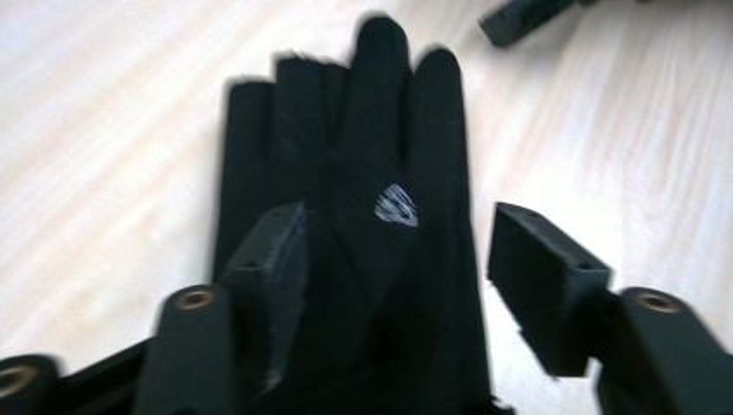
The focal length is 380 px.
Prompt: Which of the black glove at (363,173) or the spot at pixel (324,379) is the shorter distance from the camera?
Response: The spot at pixel (324,379), I think.

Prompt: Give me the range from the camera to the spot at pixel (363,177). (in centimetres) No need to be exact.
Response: I'd say 15 centimetres.

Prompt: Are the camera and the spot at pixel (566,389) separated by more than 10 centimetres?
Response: Yes.

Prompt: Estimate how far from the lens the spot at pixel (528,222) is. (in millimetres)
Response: Roughly 87 millimetres.

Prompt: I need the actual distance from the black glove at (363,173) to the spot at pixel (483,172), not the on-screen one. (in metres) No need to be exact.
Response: 0.06 metres or so.

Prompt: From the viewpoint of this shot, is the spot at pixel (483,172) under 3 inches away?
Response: No.

